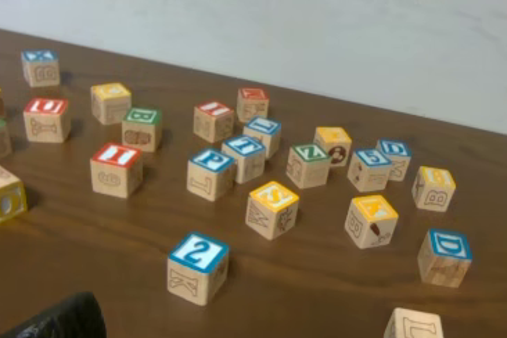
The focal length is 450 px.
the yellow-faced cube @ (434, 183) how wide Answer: 3.6 centimetres
